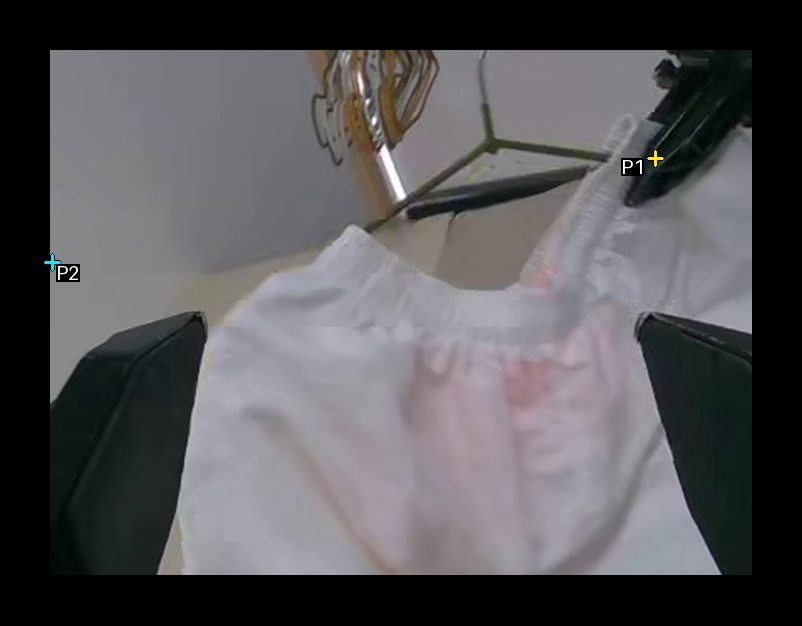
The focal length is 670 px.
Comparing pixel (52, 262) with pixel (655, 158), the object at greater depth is pixel (52, 262).
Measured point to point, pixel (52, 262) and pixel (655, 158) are 59 cm apart.
